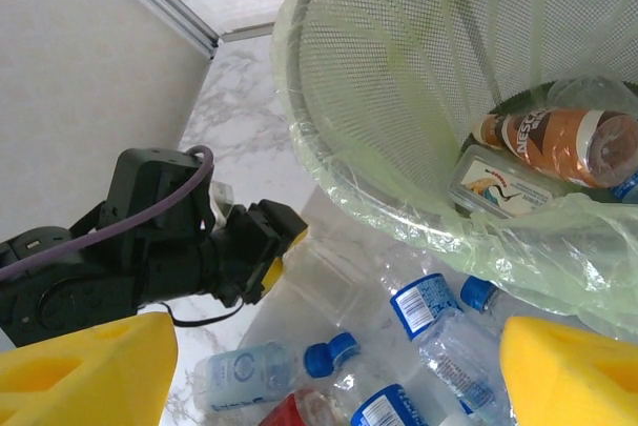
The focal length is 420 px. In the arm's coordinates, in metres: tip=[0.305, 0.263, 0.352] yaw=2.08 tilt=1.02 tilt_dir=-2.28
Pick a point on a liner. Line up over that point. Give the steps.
Liner: pixel (547, 237)
Going straight down, the gripper lands at: (532, 385)
Error right in the picture ~ 0.045 m
Error up in the picture ~ 0.032 m
Picture right, in the arm's axes = (cos(yaw), sin(yaw)) = (cos(2.08), sin(2.08)) = (-0.487, 0.873)
Picture up, in the arm's axes = (-sin(yaw), cos(yaw)) = (-0.873, -0.487)
Move = error right * picture right + error up * picture up = 0.045 * (-0.487, 0.873) + 0.032 * (-0.873, -0.487) = (-0.050, 0.024) m
Goal = tip + move = (0.305, 0.263) + (-0.050, 0.024) = (0.255, 0.287) m
Distance to move = sqrt((-0.050)**2 + 0.024**2) = 0.055 m
Lined up to begin with (within 0.02 m)? 0.055 >= 0.02, so no
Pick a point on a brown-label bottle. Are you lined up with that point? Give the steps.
Brown-label bottle: pixel (557, 144)
Going straight down, the gripper lands at: (532, 385)
Error right in the picture ~ 0.063 m
Error up in the picture ~ 0.161 m
Picture right, in the arm's axes = (cos(yaw), sin(yaw)) = (cos(2.08), sin(2.08)) = (-0.487, 0.873)
Picture up, in the arm's axes = (-sin(yaw), cos(yaw)) = (-0.873, -0.487)
Move = error right * picture right + error up * picture up = 0.063 * (-0.487, 0.873) + 0.161 * (-0.873, -0.487) = (-0.171, -0.023) m
Goal = tip + move = (0.305, 0.263) + (-0.171, -0.023) = (0.134, 0.240) m
Distance to move = sqrt((-0.171)**2 + (-0.023)**2) = 0.173 m
Lined up (within 0.02 m)? 0.173 >= 0.02, so no
